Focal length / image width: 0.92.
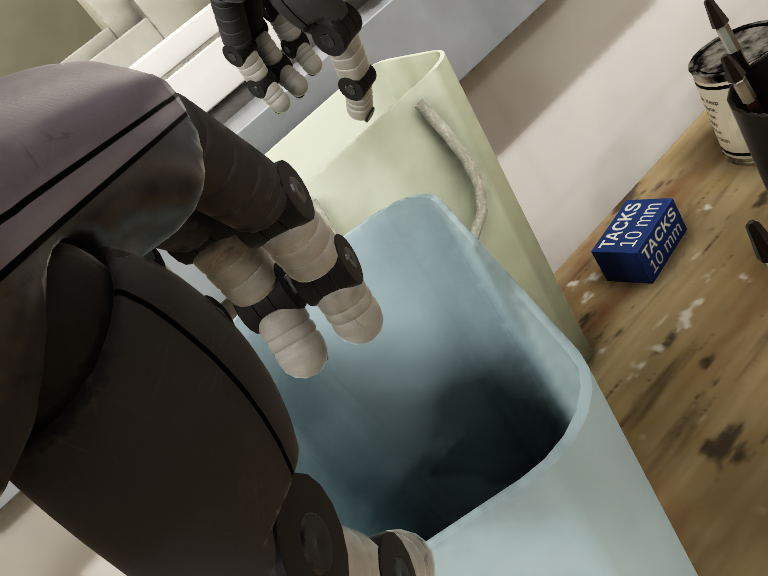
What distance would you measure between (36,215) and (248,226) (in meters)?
0.08

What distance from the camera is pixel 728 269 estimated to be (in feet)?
2.02

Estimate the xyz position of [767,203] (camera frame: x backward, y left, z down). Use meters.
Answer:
(-0.648, -0.350, -0.077)

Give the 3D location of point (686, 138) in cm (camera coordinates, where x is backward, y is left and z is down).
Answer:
(-79.9, -34.0, -16.8)

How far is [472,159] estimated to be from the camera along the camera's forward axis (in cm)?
49.0

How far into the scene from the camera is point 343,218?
18.21 inches

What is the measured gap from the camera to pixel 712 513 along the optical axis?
1.520ft

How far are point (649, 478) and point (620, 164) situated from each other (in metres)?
0.50

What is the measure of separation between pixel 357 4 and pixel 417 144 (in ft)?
0.91

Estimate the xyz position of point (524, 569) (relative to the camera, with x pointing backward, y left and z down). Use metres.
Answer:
(-0.189, -0.037, 0.075)

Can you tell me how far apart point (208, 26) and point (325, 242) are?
0.52m

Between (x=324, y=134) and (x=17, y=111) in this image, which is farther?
(x=324, y=134)

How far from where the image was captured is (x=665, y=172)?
0.77 meters

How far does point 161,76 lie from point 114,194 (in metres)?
0.57

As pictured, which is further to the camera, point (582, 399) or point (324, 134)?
point (324, 134)

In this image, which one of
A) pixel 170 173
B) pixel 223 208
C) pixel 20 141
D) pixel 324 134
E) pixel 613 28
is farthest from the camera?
pixel 613 28

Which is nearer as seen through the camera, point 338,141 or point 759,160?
point 759,160

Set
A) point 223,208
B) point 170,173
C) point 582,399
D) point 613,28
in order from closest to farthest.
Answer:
point 170,173
point 223,208
point 582,399
point 613,28

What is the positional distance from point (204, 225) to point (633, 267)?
0.56 m

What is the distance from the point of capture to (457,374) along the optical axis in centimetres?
39.2

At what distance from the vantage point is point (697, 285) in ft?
2.04

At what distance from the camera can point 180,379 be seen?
7.7 centimetres

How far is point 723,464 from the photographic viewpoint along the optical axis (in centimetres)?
48.4
